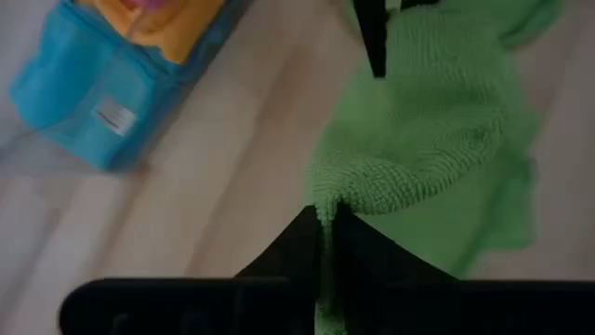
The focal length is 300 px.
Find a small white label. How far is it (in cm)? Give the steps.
Pixel: (116, 116)
Edge pixels: (107, 127), (121, 106)
Size in the image = sqrt((121 - 107)^2 + (127 - 106)^2) = 25 px
True size: about 2.0 cm
Distance from the camera = focal length * true size / size in the image = 300 * 2.0 / 25 = 24.0 cm
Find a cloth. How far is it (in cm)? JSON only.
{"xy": [172, 27], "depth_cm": 20.8}
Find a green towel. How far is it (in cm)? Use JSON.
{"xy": [420, 161], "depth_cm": 12.1}
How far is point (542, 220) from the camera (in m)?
0.194
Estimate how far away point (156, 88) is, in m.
0.232
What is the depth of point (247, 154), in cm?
24.0
